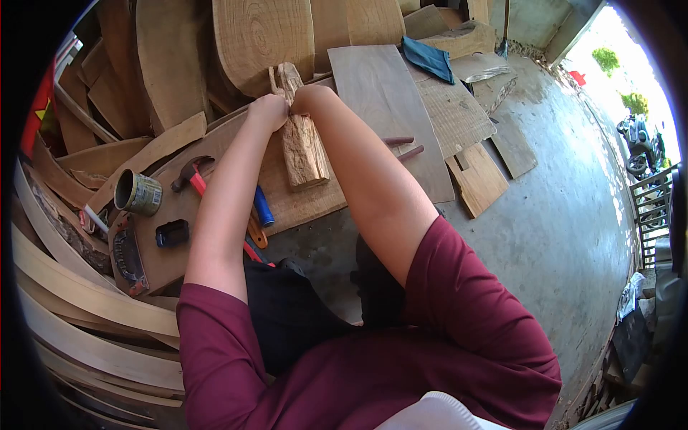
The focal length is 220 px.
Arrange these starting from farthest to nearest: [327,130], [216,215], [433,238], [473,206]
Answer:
[473,206]
[327,130]
[216,215]
[433,238]

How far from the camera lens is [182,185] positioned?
41.3 cm

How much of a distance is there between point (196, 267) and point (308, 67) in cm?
56.8

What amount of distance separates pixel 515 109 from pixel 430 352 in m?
1.37

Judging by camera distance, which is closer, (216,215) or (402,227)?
(402,227)

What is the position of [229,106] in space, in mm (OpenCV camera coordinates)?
(-347, -338, 514)

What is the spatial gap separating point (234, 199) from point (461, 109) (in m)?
0.58

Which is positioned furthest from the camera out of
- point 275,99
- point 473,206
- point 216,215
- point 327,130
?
point 473,206

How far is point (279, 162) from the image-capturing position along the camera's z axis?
1.451ft

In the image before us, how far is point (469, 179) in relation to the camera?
75.9cm

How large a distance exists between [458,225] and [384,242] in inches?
26.03

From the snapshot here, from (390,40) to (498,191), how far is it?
28.28 inches

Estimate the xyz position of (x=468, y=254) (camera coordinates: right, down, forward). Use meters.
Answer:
(0.114, 0.031, 0.185)

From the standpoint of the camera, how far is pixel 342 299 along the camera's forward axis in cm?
72.4

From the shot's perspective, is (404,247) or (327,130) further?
(327,130)

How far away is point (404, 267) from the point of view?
0.661ft

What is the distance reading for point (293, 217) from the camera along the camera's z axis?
1.415ft

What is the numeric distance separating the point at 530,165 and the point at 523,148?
0.314 ft

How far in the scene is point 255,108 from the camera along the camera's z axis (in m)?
0.33

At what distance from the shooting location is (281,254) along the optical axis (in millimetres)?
719

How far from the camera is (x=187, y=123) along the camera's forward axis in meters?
0.43

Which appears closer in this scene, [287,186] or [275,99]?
[275,99]

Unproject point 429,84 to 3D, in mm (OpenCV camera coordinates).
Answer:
(221, -377, 485)
